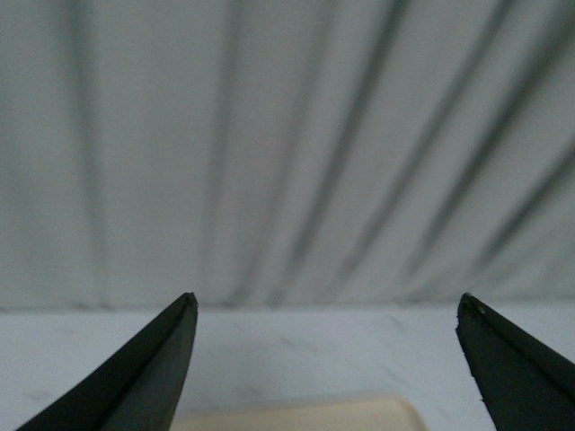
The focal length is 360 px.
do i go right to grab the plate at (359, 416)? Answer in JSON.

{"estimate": true}

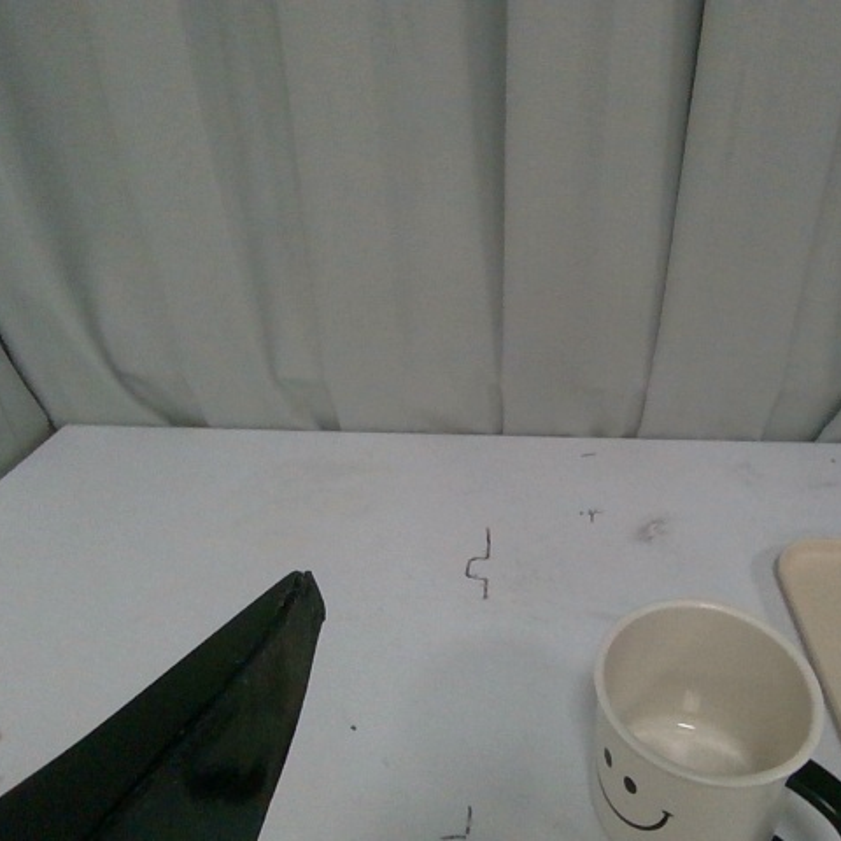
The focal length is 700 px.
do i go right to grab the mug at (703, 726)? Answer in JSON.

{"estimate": true}

